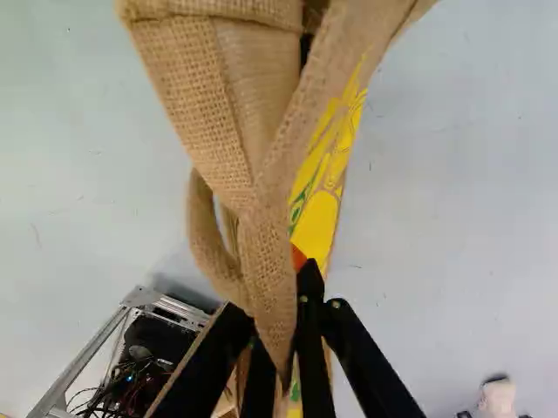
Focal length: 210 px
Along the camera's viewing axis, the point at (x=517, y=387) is 784 millimetres out.
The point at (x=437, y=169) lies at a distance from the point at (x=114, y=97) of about 659 millimetres.
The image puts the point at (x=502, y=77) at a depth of 368 millimetres.
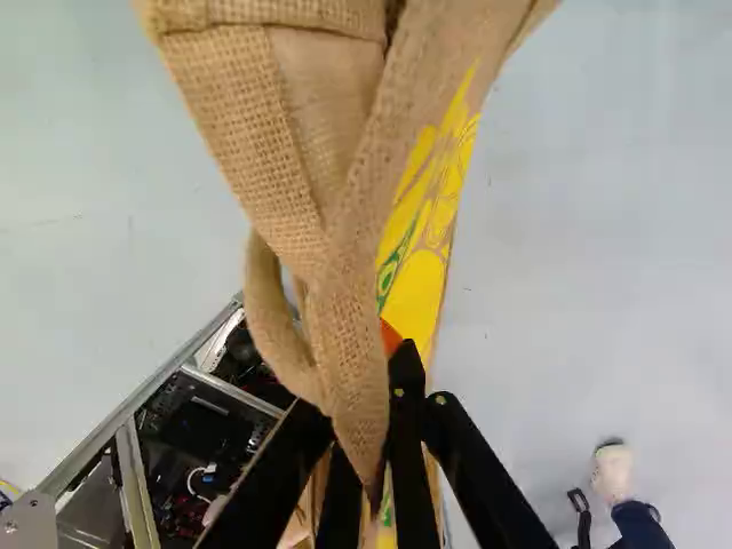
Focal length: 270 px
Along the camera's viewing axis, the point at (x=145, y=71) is 521 millimetres out.
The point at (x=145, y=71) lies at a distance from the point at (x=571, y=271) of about 1026 millimetres.
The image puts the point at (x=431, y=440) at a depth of 126 millimetres.
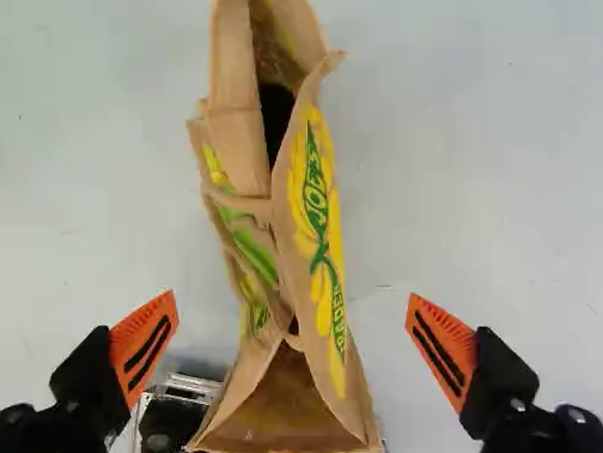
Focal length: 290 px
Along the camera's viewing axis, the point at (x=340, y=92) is 501 millimetres out.
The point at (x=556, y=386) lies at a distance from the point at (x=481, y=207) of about 568 millimetres.
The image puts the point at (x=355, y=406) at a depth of 329 millimetres.
